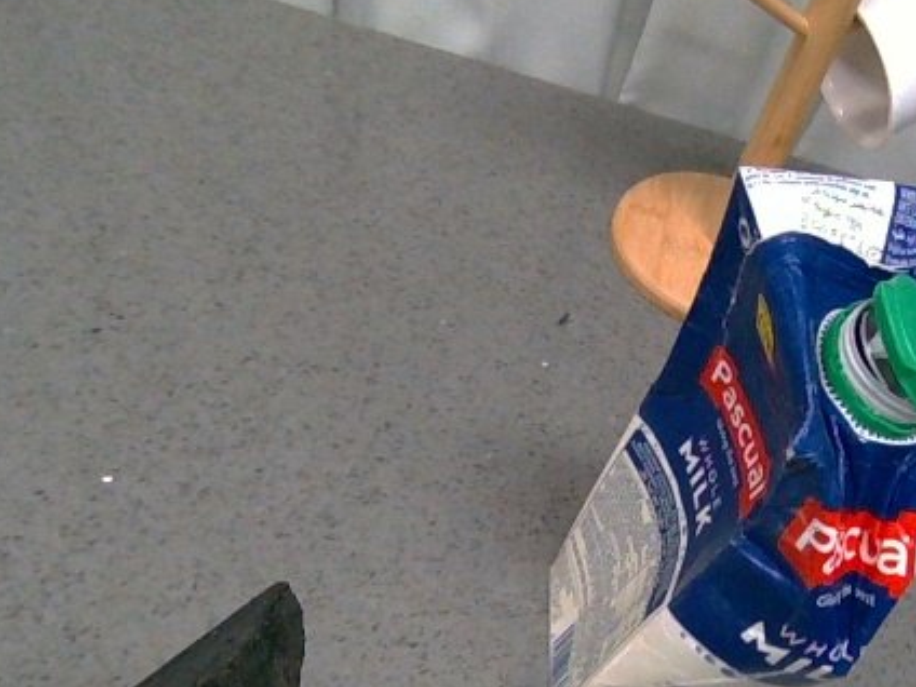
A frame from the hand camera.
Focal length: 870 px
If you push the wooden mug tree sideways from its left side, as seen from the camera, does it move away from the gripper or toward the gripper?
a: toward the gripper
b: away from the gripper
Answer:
b
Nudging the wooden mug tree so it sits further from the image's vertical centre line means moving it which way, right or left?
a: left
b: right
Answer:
b
